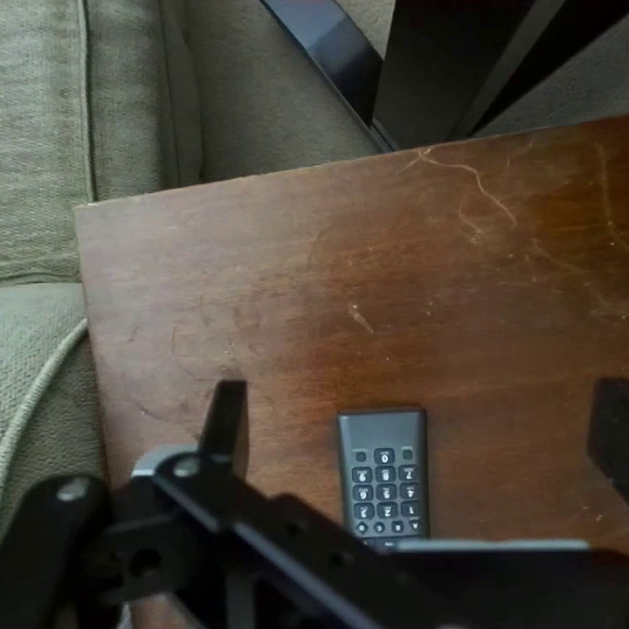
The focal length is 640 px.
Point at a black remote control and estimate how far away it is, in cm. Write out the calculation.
Pixel: (385, 492)
Edge pixels: (341, 480), (426, 477)
Apparent size = sqrt((426 - 341)^2 + (480 - 477)^2) = 85 px
True size ≈ 4.7 cm
Distance from the camera = focal length * true size / apparent size = 640 * 4.7 / 85 = 35.4 cm
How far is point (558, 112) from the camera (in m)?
0.956
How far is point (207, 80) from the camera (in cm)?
95.6
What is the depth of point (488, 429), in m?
0.376
